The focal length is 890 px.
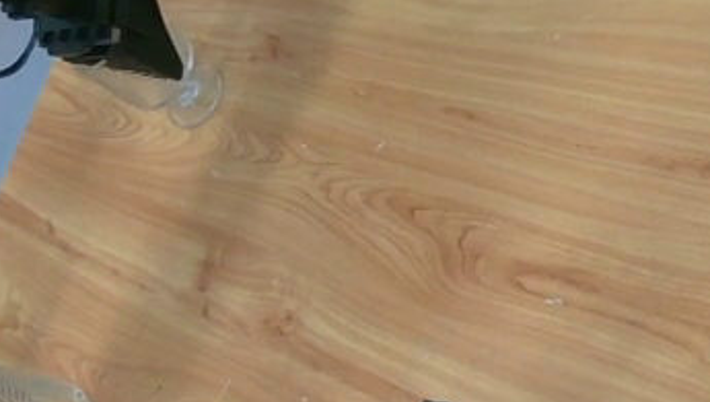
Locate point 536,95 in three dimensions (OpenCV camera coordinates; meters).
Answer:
(0.103, -0.060, 0.561)

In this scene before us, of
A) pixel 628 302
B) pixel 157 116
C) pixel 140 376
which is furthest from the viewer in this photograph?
pixel 157 116

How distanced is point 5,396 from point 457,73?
0.380 meters

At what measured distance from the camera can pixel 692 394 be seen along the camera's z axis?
0.456 meters

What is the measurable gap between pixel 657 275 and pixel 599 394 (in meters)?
0.068

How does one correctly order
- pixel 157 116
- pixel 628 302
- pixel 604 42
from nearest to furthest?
pixel 628 302
pixel 604 42
pixel 157 116

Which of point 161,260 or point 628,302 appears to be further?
point 161,260

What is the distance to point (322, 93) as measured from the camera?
65.7 cm

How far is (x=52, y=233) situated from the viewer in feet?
2.562

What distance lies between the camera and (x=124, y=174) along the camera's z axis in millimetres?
749

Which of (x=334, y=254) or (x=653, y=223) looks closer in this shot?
(x=653, y=223)

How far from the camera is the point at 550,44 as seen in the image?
1.866ft

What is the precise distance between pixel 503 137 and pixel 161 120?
1.019 feet

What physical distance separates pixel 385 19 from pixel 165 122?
21.1 centimetres

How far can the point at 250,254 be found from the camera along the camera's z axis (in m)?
0.639

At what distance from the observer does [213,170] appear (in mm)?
691

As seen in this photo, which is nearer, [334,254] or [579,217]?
[579,217]

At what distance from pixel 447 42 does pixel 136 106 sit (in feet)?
0.948

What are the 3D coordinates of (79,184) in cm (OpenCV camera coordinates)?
(-25.0, -1.6, 78.0)

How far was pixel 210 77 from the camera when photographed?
730 mm

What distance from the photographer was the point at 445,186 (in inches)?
22.56

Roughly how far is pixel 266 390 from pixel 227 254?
0.114m

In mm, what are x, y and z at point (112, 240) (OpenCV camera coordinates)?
(-206, 32, 731)
